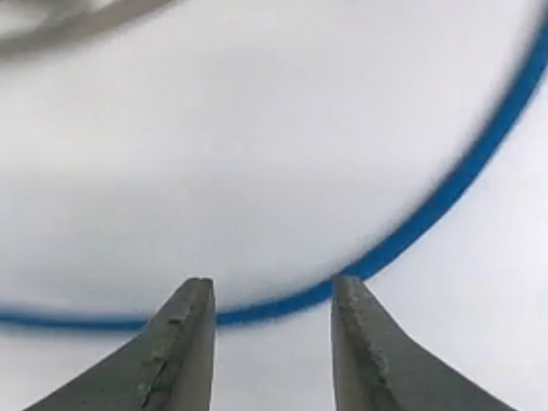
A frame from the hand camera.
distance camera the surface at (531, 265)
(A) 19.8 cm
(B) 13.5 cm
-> A
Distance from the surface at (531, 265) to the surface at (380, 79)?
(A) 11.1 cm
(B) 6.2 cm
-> B
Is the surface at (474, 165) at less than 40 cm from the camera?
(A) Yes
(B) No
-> A
